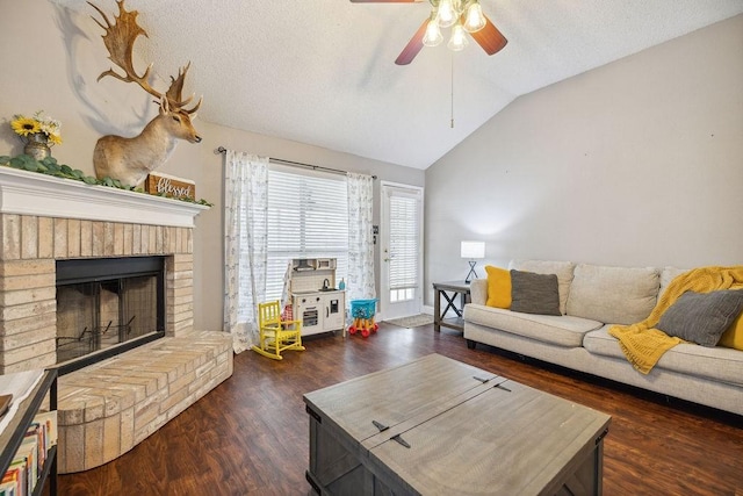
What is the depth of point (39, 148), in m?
1.839
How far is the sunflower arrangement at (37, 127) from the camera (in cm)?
184.0
